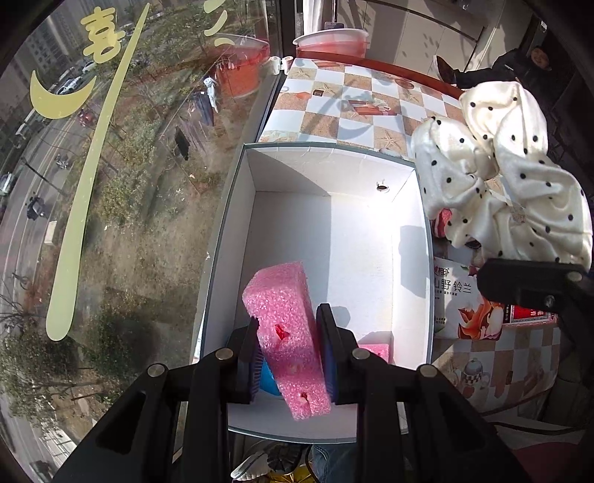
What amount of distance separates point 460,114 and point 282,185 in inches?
20.01

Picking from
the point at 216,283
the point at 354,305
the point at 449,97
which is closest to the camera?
the point at 216,283

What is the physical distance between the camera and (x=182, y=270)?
1.113 m

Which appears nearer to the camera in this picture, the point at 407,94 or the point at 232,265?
the point at 232,265

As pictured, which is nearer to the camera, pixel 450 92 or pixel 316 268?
pixel 316 268

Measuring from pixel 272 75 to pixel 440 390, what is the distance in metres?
1.388

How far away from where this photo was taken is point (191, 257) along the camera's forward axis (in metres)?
1.128

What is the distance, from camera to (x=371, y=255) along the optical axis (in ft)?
0.935

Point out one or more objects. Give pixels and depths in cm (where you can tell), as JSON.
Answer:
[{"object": "blue cloth", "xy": [269, 377]}, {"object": "pink basin", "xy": [330, 38]}, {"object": "white open box", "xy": [238, 237], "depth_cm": 25.3}, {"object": "pink foam block", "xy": [286, 315], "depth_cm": 8.0}, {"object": "printed tissue pack", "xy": [460, 308], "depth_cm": 20.0}, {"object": "cream polka-dot cloth", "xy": [512, 178]}]

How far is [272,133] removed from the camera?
1.152ft

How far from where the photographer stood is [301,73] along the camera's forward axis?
40.8 cm

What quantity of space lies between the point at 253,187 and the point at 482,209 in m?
0.270

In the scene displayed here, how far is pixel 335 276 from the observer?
0.915 feet

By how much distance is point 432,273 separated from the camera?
0.186 metres

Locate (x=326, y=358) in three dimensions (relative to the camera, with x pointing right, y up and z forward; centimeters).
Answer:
(1.4, -4.2, 8.3)

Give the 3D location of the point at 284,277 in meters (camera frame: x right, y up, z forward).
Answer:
(-0.003, -0.010, 0.093)

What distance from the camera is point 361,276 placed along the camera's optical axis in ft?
0.913

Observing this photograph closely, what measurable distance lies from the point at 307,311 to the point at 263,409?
0.185 metres
